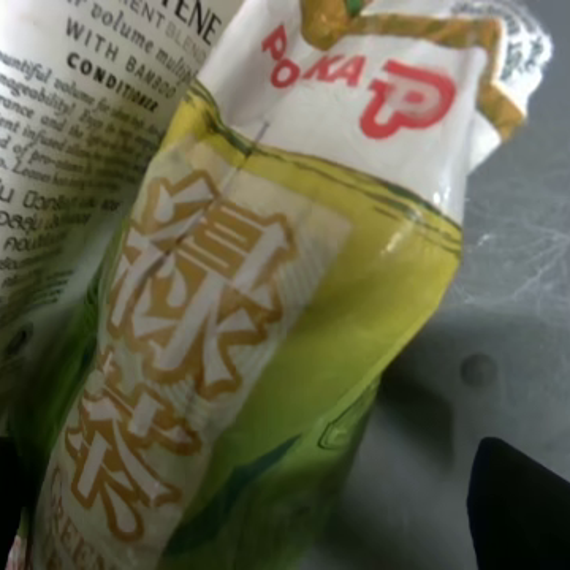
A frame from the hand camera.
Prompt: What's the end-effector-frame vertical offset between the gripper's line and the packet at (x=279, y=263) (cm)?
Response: 4.9 cm up.

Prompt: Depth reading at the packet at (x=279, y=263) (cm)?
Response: About 5.7 cm.

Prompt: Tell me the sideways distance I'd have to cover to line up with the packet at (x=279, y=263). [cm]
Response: 0.6 cm right.

